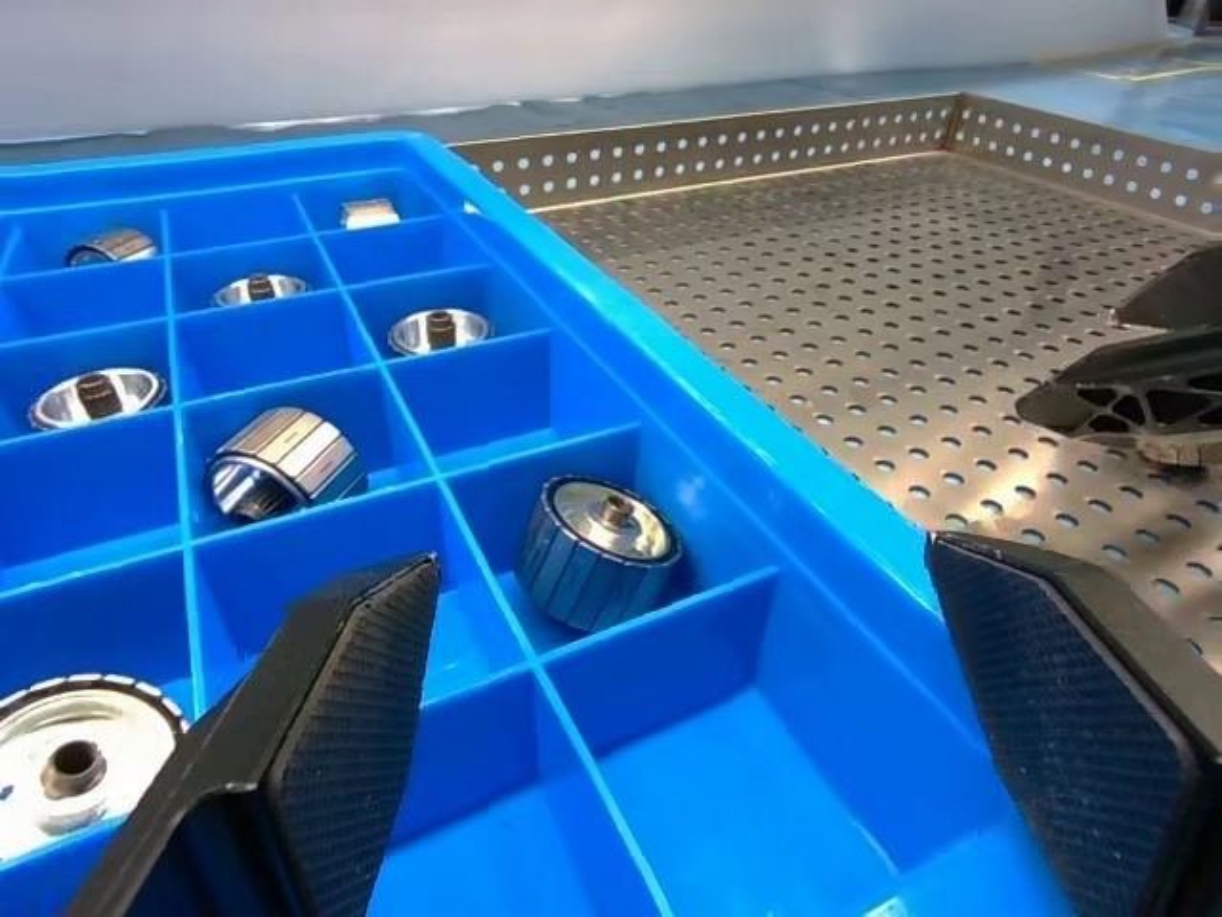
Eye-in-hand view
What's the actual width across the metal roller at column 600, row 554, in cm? In reality, the metal roller at column 600, row 554 is 3.6cm wide.
